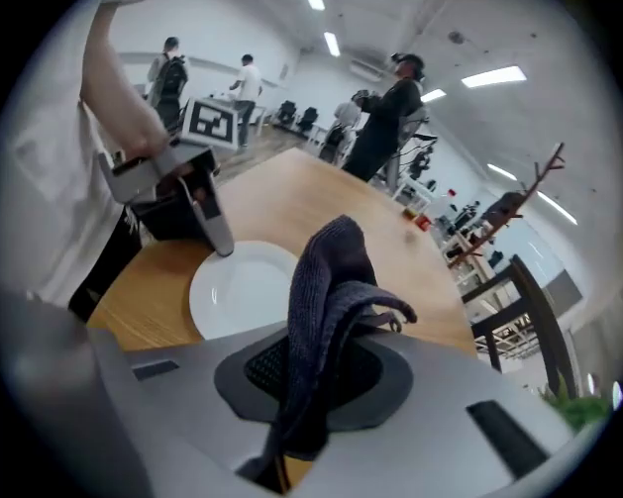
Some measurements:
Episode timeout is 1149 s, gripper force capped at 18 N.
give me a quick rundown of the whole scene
A gripper is holding a dark knitted cloth over a wood-look table with a white plate on it. On the left, someone's arm is by a second gripper-like device with a black-and-white square marker. Behind the table is a bright white room with several people standing around, and there's a dark chair and a brown branching stand on the right.
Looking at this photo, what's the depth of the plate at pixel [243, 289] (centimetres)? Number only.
17.2
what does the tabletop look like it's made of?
It looks like light wood or a wood-grain laminate.
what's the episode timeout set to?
1149 s
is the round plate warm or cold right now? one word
Unknown
